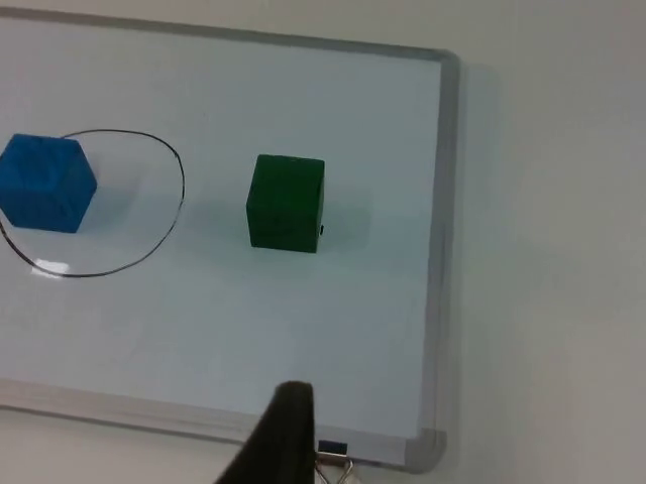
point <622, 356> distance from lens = 41.3 cm.
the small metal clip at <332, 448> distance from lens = 37.3 cm.
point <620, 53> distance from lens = 59.3 cm.
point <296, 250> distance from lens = 45.3 cm.
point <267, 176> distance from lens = 42.9 cm.
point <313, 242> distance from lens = 44.2 cm.
